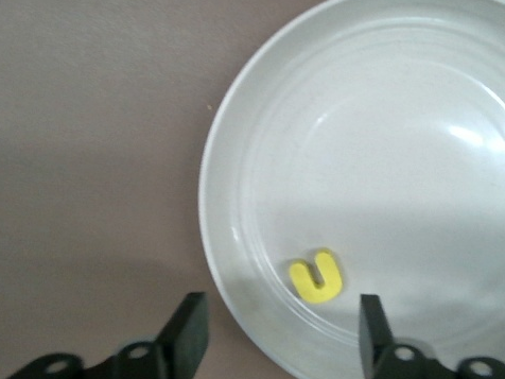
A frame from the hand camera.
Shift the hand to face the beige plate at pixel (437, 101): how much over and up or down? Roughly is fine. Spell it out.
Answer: Seven centimetres to the right; nine centimetres up
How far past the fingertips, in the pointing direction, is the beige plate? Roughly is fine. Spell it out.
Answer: Five centimetres
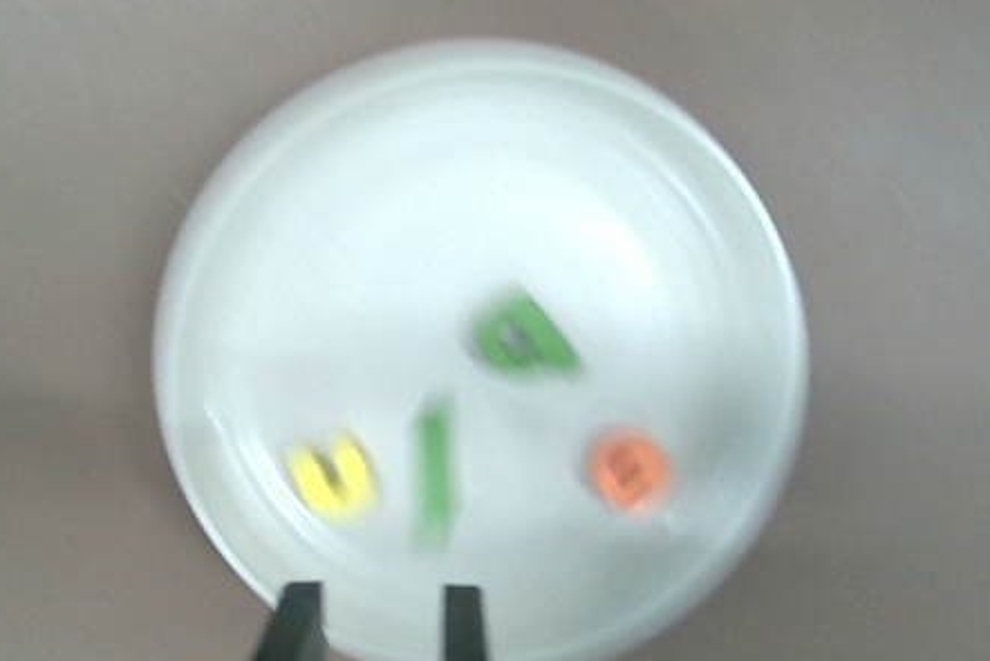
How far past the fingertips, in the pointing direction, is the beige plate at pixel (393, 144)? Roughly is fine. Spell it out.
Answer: Eleven centimetres
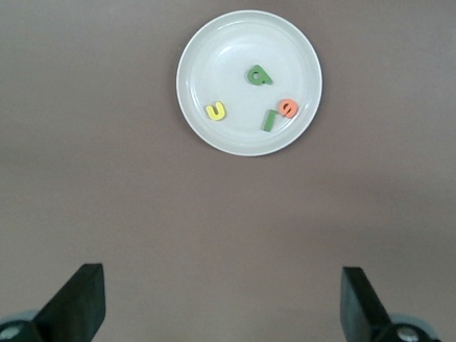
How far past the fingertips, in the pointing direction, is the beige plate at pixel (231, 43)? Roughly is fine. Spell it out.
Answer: Forty-one centimetres
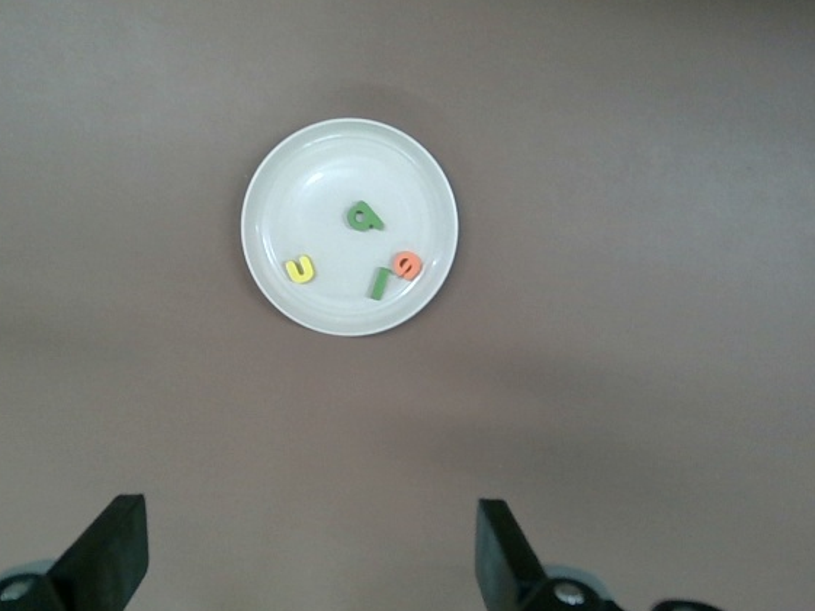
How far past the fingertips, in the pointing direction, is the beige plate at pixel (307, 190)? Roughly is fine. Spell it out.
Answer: Thirty-eight centimetres
